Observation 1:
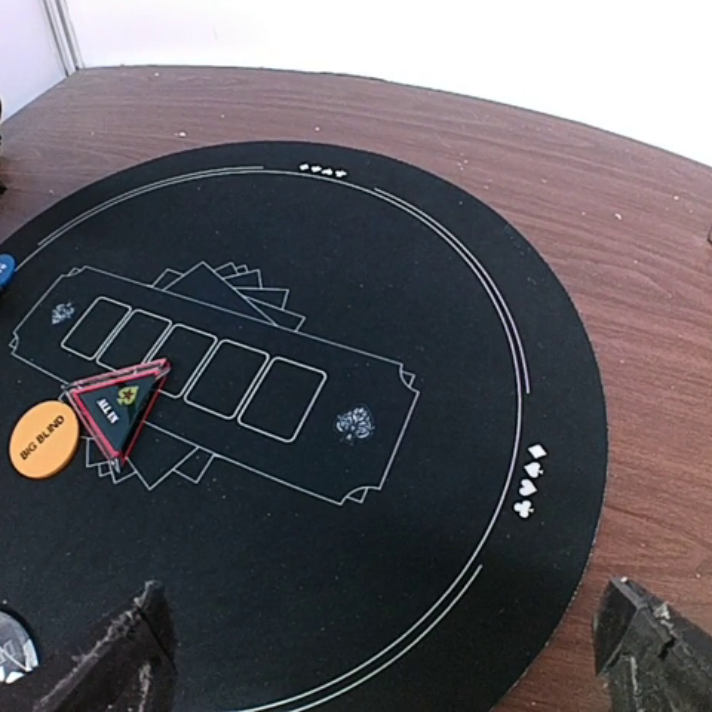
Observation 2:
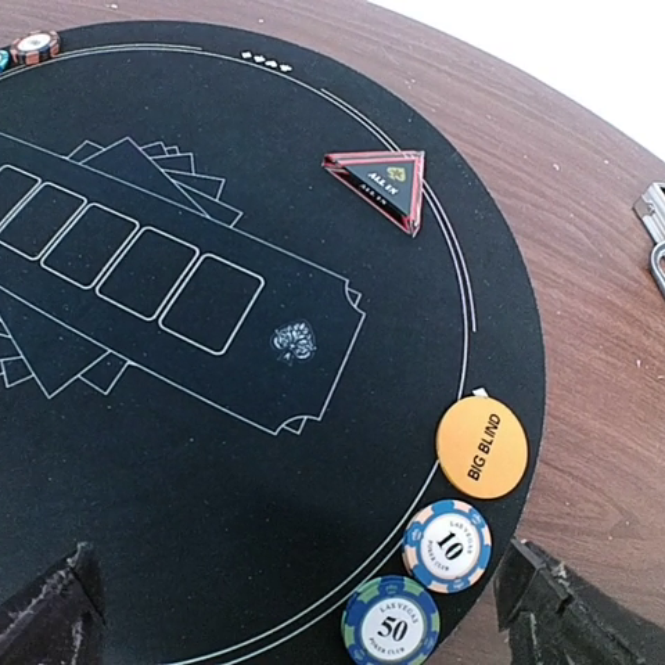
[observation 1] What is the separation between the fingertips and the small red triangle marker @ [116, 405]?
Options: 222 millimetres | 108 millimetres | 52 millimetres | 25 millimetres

222 millimetres

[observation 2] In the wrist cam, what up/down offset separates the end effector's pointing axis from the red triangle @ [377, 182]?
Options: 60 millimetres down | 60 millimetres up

60 millimetres up

